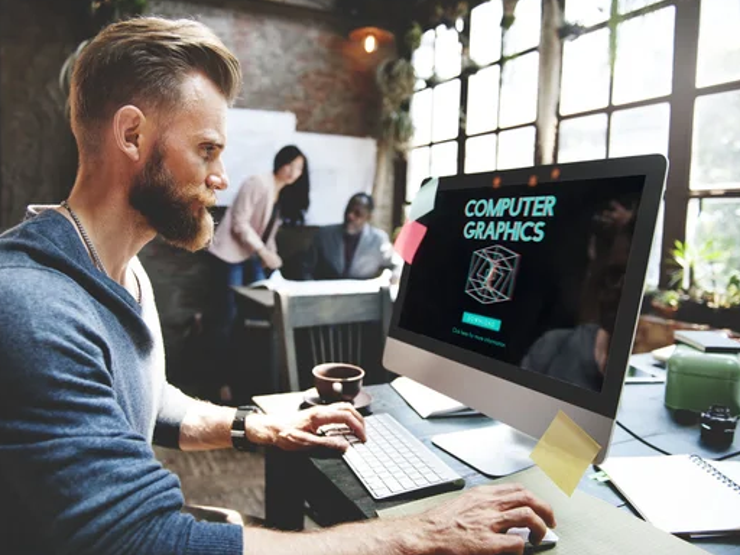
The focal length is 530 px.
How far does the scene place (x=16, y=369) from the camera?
611 millimetres

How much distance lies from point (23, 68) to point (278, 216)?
7.16 ft

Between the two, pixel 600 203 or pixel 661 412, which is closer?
pixel 600 203

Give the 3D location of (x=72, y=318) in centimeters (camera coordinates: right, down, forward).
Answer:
(-39, 5, 68)

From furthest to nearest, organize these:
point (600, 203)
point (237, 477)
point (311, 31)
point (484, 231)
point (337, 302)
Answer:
point (311, 31) → point (237, 477) → point (337, 302) → point (484, 231) → point (600, 203)

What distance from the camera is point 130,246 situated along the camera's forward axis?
100 centimetres

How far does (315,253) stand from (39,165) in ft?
7.32

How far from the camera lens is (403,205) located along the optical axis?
206 inches

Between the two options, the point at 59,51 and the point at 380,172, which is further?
the point at 380,172

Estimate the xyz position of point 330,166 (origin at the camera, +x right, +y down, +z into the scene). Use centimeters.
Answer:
(-38, -105, 504)

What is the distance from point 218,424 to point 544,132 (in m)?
3.00

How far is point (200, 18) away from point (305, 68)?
999 millimetres

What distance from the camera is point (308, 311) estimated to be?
1.69m

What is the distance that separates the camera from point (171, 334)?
14.7ft

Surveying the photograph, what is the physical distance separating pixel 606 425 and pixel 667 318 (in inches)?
85.9

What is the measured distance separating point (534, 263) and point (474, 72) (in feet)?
11.8

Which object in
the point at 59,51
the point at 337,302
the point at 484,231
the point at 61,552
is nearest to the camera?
the point at 61,552

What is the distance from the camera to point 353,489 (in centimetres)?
86

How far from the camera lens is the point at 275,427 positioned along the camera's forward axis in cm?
107

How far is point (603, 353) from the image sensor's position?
84 cm

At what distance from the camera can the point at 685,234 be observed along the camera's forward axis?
2750 millimetres

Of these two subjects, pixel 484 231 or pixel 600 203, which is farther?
pixel 484 231

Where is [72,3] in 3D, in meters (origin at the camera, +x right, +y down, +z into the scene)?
(-2.25, -2.08, 3.96)
